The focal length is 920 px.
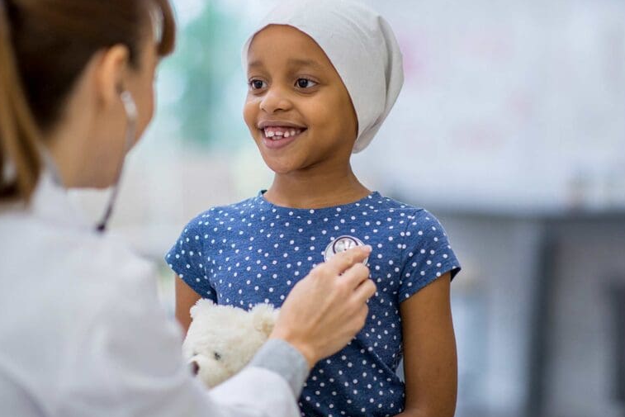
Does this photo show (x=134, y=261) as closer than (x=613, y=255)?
Yes

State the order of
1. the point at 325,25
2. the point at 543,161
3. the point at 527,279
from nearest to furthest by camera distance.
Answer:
the point at 325,25 → the point at 527,279 → the point at 543,161

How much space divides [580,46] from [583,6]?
203mm

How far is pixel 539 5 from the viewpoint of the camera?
4744mm

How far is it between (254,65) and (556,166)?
12.0 feet

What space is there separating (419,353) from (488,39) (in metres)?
3.91

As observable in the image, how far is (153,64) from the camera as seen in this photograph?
1082mm

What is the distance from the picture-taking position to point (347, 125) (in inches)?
52.7

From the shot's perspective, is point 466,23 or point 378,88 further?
point 466,23

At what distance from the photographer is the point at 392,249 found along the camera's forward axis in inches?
49.5

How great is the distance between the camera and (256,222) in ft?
4.43

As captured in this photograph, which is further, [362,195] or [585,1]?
[585,1]

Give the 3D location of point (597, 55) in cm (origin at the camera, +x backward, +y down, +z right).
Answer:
(-461, -76, 142)

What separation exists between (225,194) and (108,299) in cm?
403

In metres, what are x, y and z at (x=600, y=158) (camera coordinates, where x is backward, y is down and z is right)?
(-4.63, -0.25, 1.44)

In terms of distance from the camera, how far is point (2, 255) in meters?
0.91

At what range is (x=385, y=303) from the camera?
125 cm

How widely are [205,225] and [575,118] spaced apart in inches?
144

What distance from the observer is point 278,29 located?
1.30 meters

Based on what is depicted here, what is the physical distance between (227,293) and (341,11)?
1.42 feet

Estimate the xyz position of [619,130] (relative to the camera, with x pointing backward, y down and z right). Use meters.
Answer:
(-4.59, -0.38, 1.52)

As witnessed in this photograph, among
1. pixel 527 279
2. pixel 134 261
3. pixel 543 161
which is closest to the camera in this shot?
pixel 134 261

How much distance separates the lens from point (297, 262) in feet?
4.21
